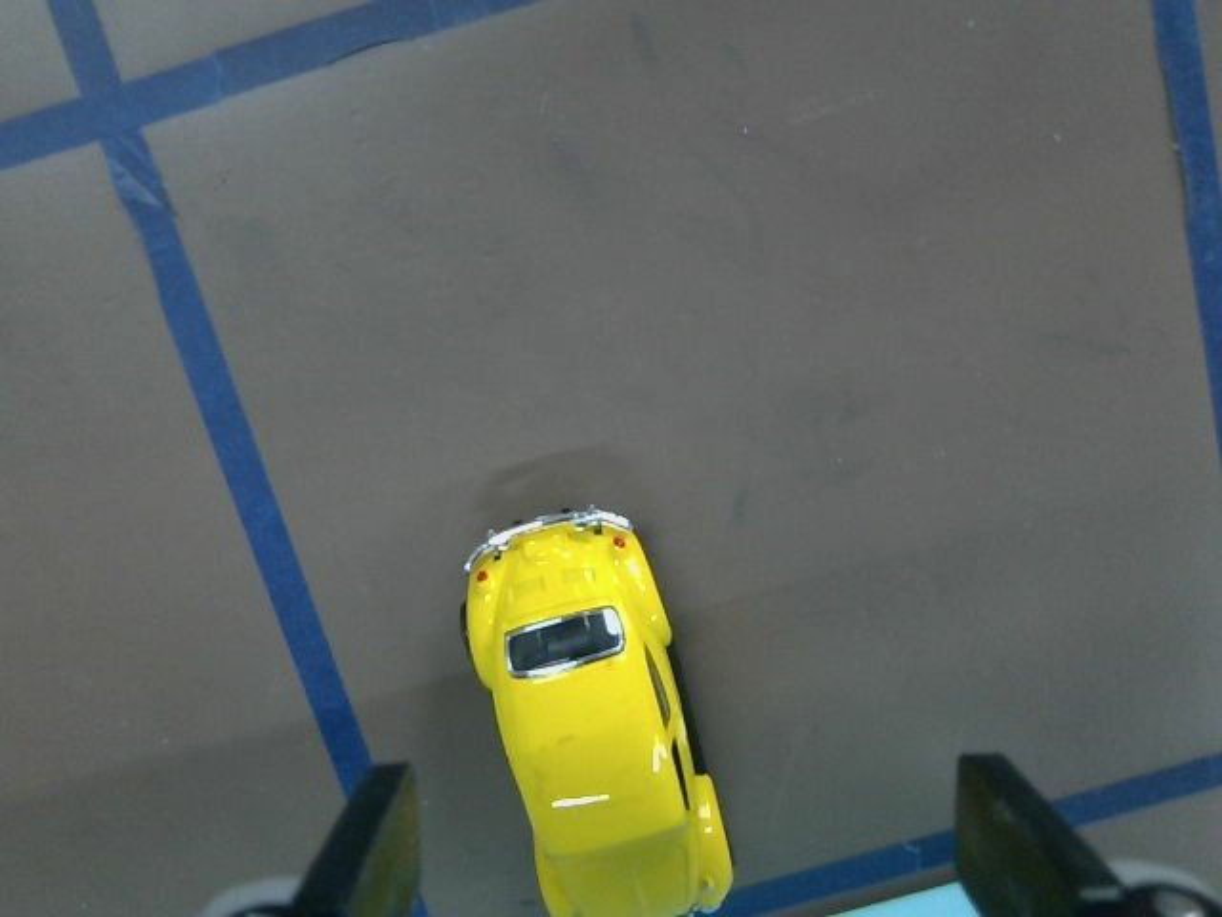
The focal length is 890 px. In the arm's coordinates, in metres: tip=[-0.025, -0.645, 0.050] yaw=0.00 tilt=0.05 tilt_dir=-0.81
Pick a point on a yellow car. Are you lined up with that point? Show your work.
Yellow car: pixel (566, 629)
Going straight down, the gripper lands at: (662, 696)
Offset right in the image ≈ -0.021 m
Offset up in the image ≈ 0.015 m
Image right, in the arm's axes = (cos(yaw), sin(yaw)) = (cos(0.00), sin(0.00)) = (1.000, 0.000)
Image up, in the arm's axes = (-sin(yaw), cos(yaw)) = (0.000, 1.000)
Move = offset right × image right + offset up × image up = -0.021 × (1.000, 0.000) + 0.015 × (0.000, 1.000) = (-0.021, 0.015) m
New position = tip + move = (-0.025, -0.645) + (-0.021, 0.015) = (-0.046, -0.630) m
Length of the move = √((-0.021)² + 0.015²) = 0.026 m
Lined up (within 0.02 m)? 0.026 ≥ 0.02, so no
